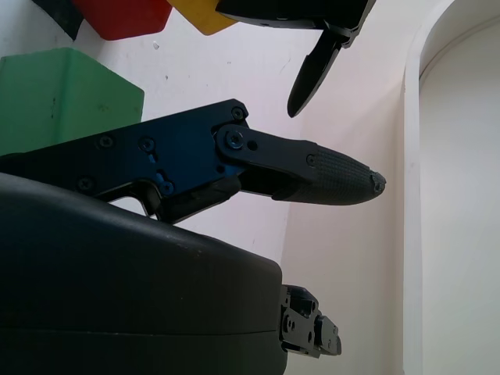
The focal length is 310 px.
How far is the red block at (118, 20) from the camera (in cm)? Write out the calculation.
Real size ≈ 4.9 cm
Opposite edges: (87, 20), (166, 20)
Size in pixels = 166 - 87 = 79 px
Depth = focal length · real size / size in pixels = 310 · 4.9 / 79 = 19.2 cm
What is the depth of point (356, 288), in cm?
74.2
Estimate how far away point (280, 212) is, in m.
0.651
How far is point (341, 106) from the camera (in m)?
0.970
